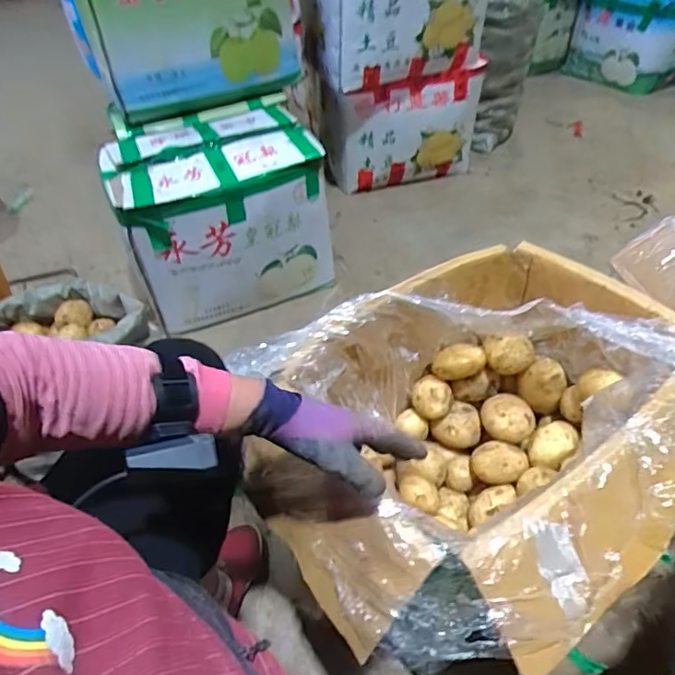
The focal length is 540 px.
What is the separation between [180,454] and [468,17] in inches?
60.70

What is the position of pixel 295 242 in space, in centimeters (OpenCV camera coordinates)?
(-9.9, -22.5, 127.3)

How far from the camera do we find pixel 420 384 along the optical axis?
923 millimetres

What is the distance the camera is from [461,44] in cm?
154.6

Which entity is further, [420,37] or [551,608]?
[420,37]

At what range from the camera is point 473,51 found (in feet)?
5.199

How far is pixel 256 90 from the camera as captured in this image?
1437 mm

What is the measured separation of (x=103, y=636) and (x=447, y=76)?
1.696 meters

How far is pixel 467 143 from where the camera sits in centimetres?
178.6

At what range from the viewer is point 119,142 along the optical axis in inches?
52.04

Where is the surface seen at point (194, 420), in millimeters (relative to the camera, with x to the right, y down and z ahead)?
(-121, 70, 455)

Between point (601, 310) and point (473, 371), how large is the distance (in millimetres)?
217

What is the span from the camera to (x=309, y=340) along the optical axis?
718 mm

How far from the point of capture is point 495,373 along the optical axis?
0.928m

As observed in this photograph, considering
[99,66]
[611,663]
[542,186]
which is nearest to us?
[611,663]

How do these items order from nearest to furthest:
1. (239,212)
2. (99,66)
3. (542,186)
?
1. (239,212)
2. (99,66)
3. (542,186)

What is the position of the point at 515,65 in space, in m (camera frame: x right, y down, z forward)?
(0.617, -0.948, 1.874)

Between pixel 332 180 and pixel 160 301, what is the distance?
84.8 centimetres

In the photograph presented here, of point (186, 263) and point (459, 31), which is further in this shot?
point (459, 31)

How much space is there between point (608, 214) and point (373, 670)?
1.409 metres

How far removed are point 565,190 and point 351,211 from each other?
666 mm

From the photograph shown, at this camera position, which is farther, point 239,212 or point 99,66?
point 99,66

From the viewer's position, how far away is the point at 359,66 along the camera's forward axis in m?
1.529
